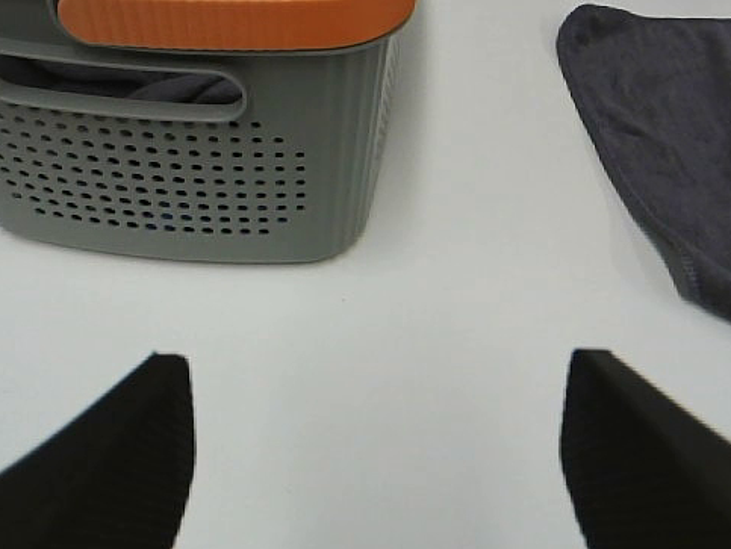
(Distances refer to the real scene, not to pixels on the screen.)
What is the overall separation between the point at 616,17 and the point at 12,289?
1.638ft

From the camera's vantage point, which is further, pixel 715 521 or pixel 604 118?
pixel 604 118

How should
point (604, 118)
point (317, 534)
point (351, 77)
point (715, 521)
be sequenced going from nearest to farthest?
point (715, 521)
point (351, 77)
point (317, 534)
point (604, 118)

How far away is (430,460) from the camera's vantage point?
1.245 ft

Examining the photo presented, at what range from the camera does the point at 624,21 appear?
0.612 metres

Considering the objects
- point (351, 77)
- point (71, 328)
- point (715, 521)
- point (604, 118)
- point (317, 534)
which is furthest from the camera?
point (604, 118)

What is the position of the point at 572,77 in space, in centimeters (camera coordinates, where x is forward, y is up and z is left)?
(57.1, 15.3, -16.2)

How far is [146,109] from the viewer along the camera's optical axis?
13.12 inches

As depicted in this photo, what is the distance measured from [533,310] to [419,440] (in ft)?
0.352

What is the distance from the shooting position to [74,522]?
0.259ft

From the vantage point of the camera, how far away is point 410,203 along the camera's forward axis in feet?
1.590

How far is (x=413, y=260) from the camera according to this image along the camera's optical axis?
0.455 metres

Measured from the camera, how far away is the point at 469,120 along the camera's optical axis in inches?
21.16

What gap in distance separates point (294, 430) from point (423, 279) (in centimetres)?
12.0

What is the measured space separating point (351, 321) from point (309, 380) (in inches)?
1.72

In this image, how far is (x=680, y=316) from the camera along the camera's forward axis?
44.1 centimetres

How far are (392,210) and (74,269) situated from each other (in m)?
0.194

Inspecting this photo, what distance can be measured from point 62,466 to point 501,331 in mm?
360

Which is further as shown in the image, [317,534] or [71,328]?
[71,328]

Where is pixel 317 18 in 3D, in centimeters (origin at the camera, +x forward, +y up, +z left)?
(28.9, 10.1, 1.9)

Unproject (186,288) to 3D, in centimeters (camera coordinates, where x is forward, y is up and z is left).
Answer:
(43.4, -0.8, 10.3)

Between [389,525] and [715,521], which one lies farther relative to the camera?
[389,525]

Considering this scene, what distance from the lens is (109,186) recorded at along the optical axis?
385 millimetres
